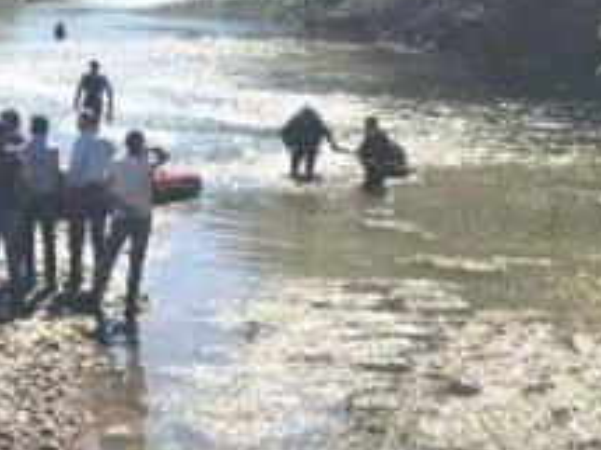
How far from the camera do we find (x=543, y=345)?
17.8 meters

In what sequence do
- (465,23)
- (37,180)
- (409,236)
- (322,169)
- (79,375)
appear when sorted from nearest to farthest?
(79,375)
(37,180)
(409,236)
(322,169)
(465,23)

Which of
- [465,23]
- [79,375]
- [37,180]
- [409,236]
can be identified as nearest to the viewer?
[79,375]

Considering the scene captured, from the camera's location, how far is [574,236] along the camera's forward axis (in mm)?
24855

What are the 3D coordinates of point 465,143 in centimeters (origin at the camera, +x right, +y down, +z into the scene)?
(352, -176, 3655)

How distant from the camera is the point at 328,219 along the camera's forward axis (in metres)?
25.7

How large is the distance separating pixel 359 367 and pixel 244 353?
1.22 meters

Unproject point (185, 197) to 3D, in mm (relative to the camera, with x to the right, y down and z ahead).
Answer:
(-1840, -446, 26908)

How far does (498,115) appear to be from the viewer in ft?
141

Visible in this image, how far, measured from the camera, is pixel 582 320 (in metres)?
19.2

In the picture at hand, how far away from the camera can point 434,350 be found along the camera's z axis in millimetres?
17345

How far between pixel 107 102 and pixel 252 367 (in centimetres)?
1977

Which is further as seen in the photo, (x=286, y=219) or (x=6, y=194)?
(x=286, y=219)

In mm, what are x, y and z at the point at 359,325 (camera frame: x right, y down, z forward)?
(625, 1085, 18392)

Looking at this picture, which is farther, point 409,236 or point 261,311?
point 409,236

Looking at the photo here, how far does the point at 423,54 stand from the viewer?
6697 centimetres

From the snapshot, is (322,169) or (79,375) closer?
(79,375)

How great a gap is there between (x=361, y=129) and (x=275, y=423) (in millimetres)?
24126

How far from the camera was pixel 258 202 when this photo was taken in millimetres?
27097

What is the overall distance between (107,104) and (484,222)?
1225 cm

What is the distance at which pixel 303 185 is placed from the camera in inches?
1152

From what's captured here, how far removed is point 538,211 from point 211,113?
1524cm

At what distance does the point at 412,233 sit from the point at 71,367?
379 inches
